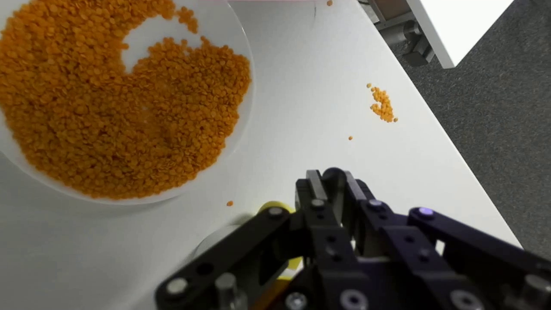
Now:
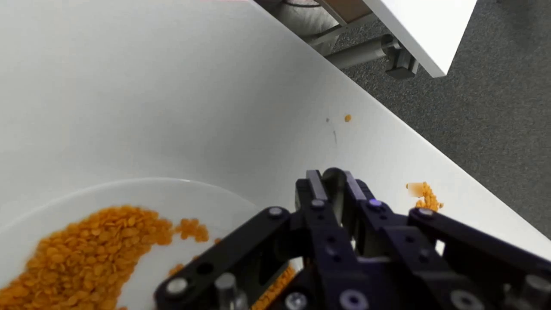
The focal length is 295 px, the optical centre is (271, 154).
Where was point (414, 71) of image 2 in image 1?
[428, 59]
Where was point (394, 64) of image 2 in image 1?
[411, 49]
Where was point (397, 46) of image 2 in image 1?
[417, 31]
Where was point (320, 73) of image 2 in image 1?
out of view
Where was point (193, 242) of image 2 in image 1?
[186, 27]
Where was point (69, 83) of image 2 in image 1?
out of view
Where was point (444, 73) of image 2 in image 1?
[454, 65]
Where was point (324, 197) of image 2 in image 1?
on the gripper
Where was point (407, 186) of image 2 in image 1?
[368, 86]
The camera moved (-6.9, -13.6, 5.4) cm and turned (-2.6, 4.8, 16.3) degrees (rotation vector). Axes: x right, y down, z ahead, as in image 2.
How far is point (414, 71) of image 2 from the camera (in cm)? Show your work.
In image 1: (428, 59)
Lens distortion: small
With the camera's turn undone = (428, 59) rotated by (2.6, -4.8, -16.3) degrees = (367, 11)
Parallax in y = 11 − 71 = -60 px
Pixels from centre = 11 − 154 = -143 px
Depth = (focal length × move down − pixels from centre × move ahead) ÷ parallax = (295 × (-13.6) − (-143) × 5.4) ÷ (-60) = (-4012 − (-772.2)) ÷ (-60) = -3239.8 ÷ (-60) = 54.0 cm
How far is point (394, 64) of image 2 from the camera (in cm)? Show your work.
In image 1: (411, 49)
Lens distortion: small
With the camera's turn undone = (411, 49) rotated by (2.6, -4.8, -16.3) degrees = (349, 6)
Parallax in y = 6 − 64 = -58 px
Pixels from centre = 6 − 154 = -148 px
Depth = (focal length × move down − pixels from centre × move ahead) ÷ parallax = (295 × (-13.6) − (-148) × 5.4) ÷ (-58) = (-4012 − (-799.2)) ÷ (-58) = -3212.8 ÷ (-58) = 55.4 cm
